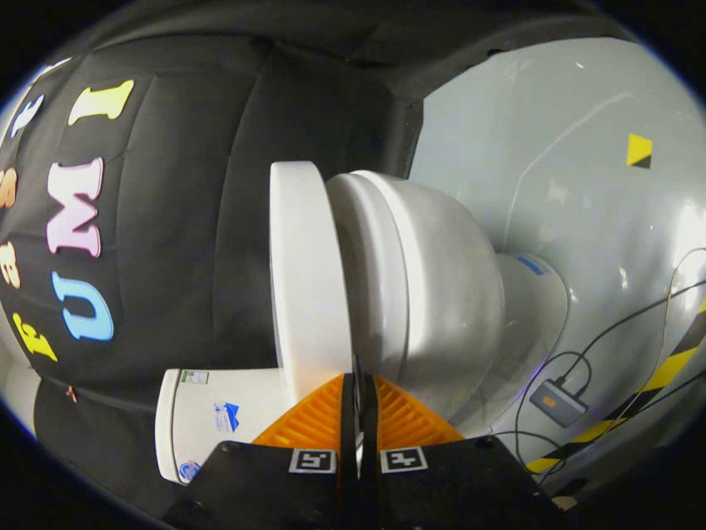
Does the gap between the lens and pixel (379, 448) exceed 40 millimeters? (Y/N)
Y

What's the depth of pixel (552, 325) in this frame? Tell me briefly.
Pixel (552, 325) has a depth from the camera of 310 millimeters.

What distance separates the black cloth wall at pixel (194, 205) from the camera? Use a full sentence.
The z-distance from the camera to the black cloth wall at pixel (194, 205) is 705 millimeters.

What distance separates the shiny grey floor at pixel (569, 163) from the camera? Use a full sentence.
The scene depth at the shiny grey floor at pixel (569, 163) is 313 millimeters.

Figure out whether the small grey box at pixel (556, 402) or pixel (186, 190) is nearer the camera. Use a full sentence.
In this photo, of pixel (186, 190) and the small grey box at pixel (556, 402), the one closer to the camera is the small grey box at pixel (556, 402).

Estimate the camera's range to pixel (421, 181). Use a full sentence.
From where the picture was taken, pixel (421, 181) is about 772 millimeters away.

